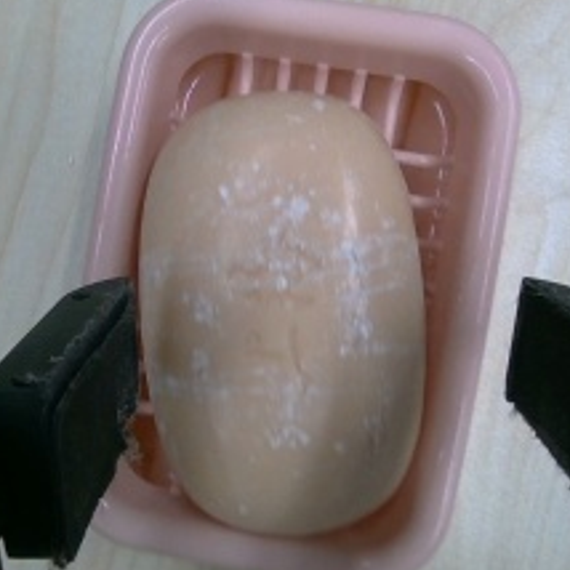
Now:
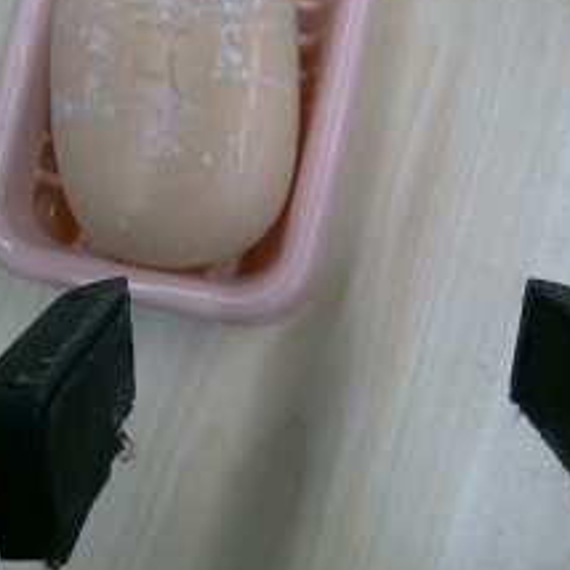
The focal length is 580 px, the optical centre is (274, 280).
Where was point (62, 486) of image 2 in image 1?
on the gripper
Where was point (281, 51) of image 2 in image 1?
[410, 311]
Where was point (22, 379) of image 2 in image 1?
on the gripper
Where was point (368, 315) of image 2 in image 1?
[481, 520]
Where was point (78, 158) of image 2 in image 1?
[188, 441]
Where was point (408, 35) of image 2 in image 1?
[515, 210]
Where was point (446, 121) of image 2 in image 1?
hidden
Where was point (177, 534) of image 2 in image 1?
out of view
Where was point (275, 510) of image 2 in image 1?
out of view
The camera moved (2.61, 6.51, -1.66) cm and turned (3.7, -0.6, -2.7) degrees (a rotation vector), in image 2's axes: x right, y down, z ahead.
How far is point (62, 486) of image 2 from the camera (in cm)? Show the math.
Match in image 1: it moves with the camera, so can't triangulate
Estimated depth ≈ 7.0 cm
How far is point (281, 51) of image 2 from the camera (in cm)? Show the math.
Match in image 1: (410, 311)
Lens distortion: small
Without the rotation = (410, 311) rotated by (-3.7, 0.6, 2.7) degrees = (415, 355)
Parallax in y = 355 − 51 = 304 px
Pixels from centre = 355 − 280 = 75 px
Depth = (focal length × move down − pixels from centre × move ahead) / parallax = (580 × 6.51 − 75 × (-1.66)) / 304 = (3775.8 − (-124.5)) / 304 = 3900.3 / 304 = 12.8 cm
